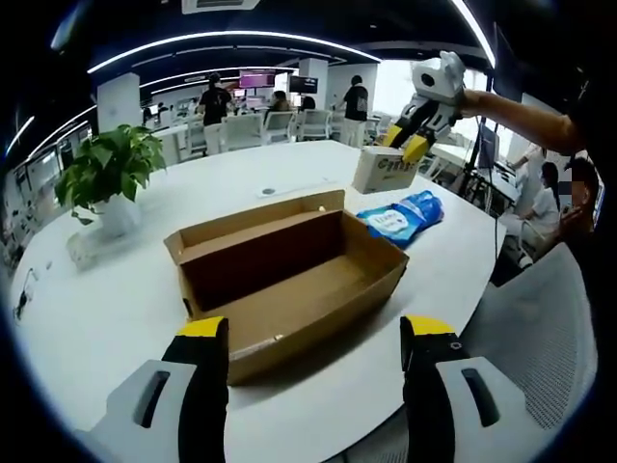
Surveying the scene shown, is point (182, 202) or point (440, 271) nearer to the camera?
point (440, 271)

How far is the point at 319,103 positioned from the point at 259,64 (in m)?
2.510

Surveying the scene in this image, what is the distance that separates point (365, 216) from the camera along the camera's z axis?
451 mm

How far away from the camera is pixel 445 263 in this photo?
0.386 m

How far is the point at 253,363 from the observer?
170mm

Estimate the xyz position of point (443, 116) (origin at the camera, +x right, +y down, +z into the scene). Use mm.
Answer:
(189, -169, 223)

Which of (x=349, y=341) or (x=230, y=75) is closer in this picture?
(x=349, y=341)

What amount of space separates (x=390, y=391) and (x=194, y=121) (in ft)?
10.723

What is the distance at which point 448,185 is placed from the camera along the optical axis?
210.5 cm

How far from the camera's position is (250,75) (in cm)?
248.4

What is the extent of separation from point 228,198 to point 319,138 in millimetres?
3160

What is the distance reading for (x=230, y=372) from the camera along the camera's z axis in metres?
0.158

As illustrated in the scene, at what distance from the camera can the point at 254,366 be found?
0.579ft

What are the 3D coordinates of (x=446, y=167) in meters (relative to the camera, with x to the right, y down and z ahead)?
(1.698, -0.817, 2.166)

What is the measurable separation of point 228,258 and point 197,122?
2986mm

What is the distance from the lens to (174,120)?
3841 mm
